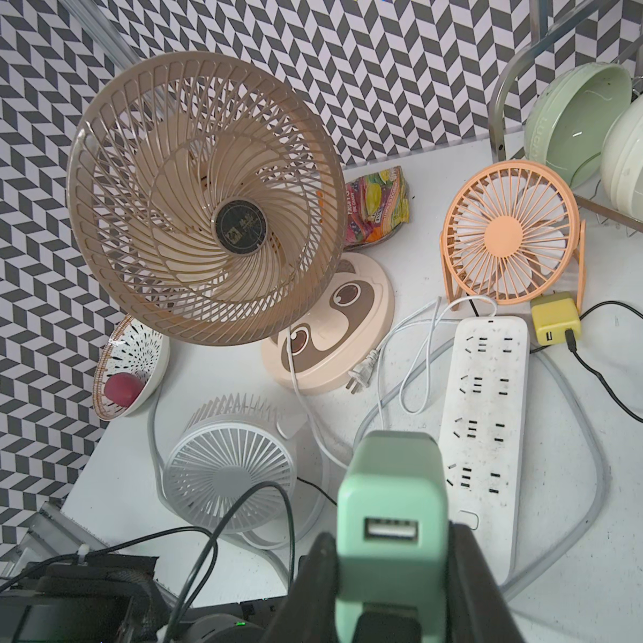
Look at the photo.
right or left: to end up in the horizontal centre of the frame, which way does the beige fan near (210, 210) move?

Right

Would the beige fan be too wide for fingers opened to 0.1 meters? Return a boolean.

True

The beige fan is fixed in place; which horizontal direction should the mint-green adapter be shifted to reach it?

Left

